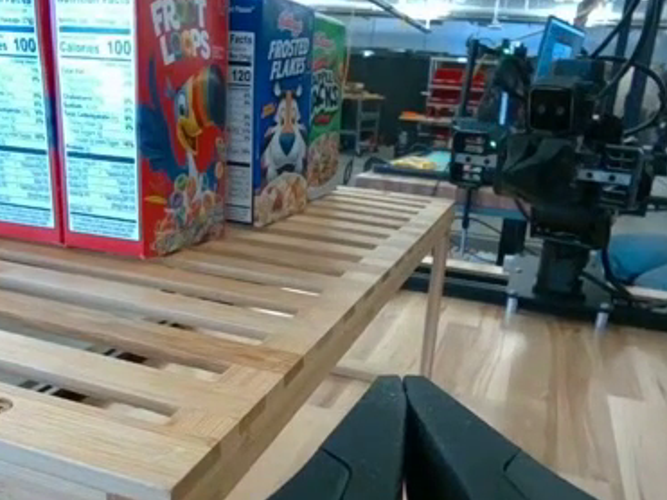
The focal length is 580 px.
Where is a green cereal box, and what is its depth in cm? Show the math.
Pixel: (328, 45)
Endpoints: (323, 184), (331, 19)
Span in the image = sqrt((331 - 323)**2 + (184 - 19)**2) = 165 px
Physical span ~ 11.1 cm
Depth = focal length * physical span / span in the image = 580 * 11.1 / 165 = 39.0 cm
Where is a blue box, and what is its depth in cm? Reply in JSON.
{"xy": [272, 22], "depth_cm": 29.7}
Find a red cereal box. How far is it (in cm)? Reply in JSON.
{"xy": [4, 89], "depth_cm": 24.4}
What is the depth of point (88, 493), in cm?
12.1
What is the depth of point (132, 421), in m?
0.137
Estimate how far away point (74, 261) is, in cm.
24.5
